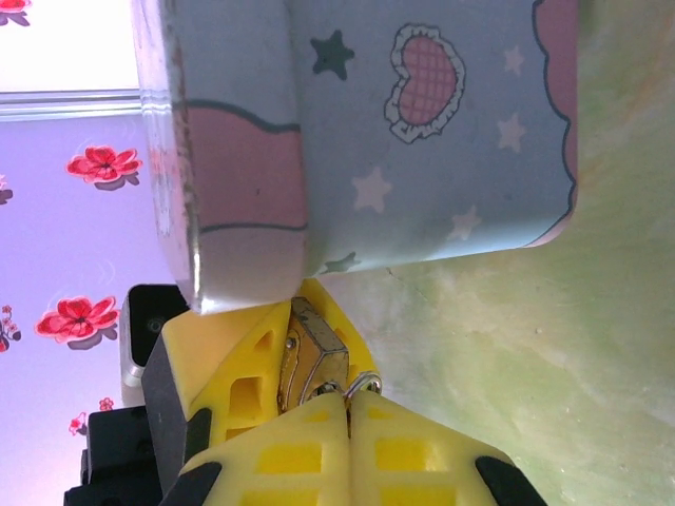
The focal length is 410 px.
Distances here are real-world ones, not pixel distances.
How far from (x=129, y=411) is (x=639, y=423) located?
0.15 meters

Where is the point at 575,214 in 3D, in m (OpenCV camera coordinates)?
(0.053, -0.009, 0.092)

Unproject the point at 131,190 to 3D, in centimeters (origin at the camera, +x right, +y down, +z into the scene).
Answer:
(-37.9, -11.5, 74.0)

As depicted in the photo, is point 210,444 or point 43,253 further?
point 43,253

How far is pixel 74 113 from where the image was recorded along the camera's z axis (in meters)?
0.73

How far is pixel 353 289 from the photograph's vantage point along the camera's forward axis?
0.21m

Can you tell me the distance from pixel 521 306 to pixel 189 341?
9.0cm

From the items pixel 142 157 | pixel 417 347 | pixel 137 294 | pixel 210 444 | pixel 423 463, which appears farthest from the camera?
pixel 142 157

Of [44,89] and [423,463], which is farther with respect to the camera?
[44,89]

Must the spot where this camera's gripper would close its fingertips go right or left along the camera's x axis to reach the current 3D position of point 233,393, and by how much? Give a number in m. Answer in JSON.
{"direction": "left", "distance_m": 0.029}

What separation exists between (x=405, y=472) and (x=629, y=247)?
63 mm

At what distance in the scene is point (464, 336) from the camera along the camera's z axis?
135 mm

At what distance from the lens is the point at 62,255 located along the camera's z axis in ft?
2.22

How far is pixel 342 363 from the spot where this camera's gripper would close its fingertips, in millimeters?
14

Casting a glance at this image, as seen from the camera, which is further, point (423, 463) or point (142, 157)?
point (142, 157)

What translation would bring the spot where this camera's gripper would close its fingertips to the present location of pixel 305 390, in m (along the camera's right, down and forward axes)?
(-0.010, -0.003, 0.009)

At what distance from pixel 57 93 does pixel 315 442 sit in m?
0.86

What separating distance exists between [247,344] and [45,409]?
2.295 feet

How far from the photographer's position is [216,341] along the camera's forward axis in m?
0.10

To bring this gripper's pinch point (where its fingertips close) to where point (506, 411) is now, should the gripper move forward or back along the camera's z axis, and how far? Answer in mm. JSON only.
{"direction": "forward", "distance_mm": 31}

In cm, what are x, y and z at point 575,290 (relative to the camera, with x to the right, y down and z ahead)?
(5.5, 0.9, 9.5)

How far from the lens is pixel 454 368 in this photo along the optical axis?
14.4 centimetres

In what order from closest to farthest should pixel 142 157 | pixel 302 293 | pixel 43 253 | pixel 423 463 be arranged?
pixel 423 463
pixel 302 293
pixel 43 253
pixel 142 157

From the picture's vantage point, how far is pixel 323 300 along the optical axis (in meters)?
0.12

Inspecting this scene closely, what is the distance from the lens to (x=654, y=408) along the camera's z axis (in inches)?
3.30

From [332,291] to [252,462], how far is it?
169 mm

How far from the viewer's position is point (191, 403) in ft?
0.32
